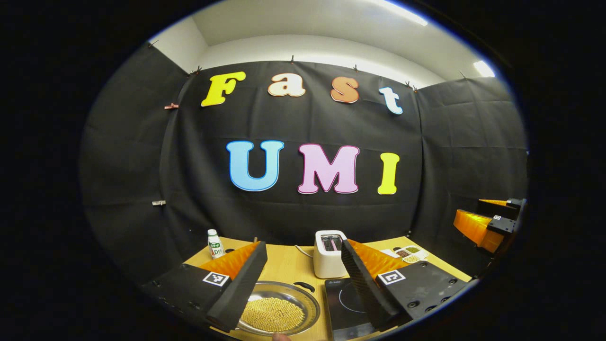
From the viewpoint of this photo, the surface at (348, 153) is 82.7 centimeters away.
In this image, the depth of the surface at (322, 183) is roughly 81.6 centimeters.
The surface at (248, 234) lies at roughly 81.1 centimeters from the camera.
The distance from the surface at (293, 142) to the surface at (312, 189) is 31.4 centimeters.
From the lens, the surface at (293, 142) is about 82.2 centimeters away.
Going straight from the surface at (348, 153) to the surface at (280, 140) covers 39.3 centimeters.
